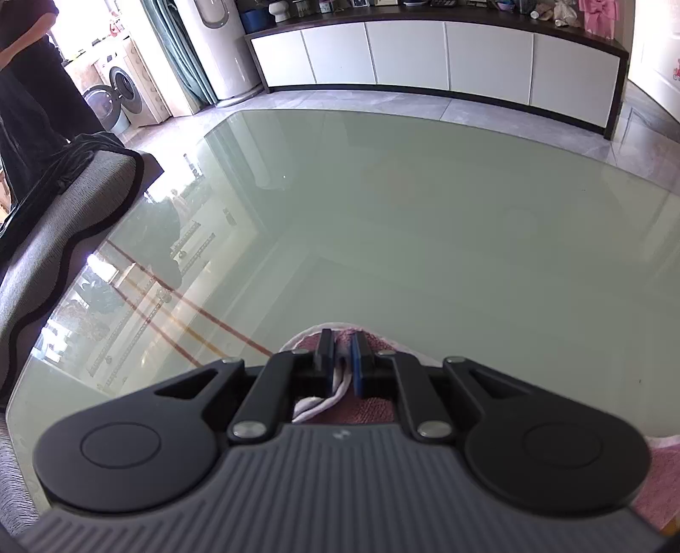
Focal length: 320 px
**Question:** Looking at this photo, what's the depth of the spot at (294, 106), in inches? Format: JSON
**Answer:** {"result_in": 59.9}

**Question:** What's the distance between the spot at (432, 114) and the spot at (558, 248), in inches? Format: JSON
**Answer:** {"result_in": 46.6}

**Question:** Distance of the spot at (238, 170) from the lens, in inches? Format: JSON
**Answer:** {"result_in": 13.8}

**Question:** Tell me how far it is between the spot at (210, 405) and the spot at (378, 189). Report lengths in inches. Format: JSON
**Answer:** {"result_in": 9.6}

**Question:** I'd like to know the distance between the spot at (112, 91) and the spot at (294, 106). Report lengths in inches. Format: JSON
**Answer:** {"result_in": 72.4}

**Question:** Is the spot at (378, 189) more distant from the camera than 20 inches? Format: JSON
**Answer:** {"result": false}

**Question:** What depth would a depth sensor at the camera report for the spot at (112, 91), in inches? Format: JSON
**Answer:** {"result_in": 72.0}

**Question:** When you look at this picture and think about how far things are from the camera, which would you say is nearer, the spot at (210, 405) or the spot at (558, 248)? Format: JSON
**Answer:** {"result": "spot at (210, 405)"}

